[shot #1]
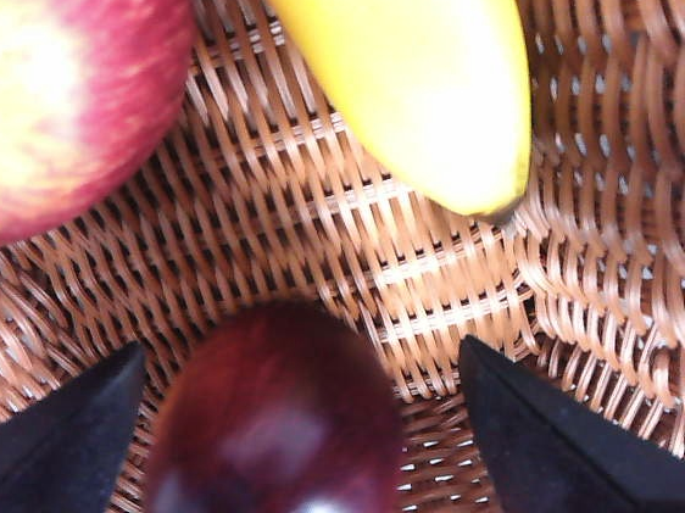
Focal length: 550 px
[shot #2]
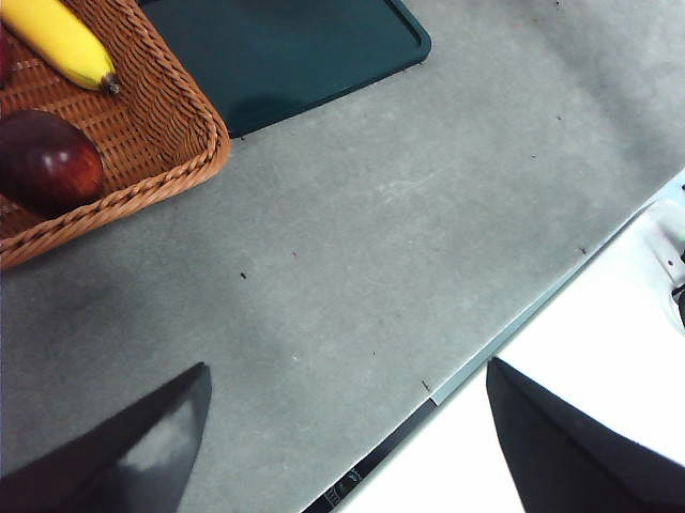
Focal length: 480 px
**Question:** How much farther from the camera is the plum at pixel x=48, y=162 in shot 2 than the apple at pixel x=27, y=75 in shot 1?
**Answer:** 198 millimetres.

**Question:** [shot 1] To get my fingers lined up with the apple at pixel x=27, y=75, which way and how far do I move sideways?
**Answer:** 42 millimetres left.

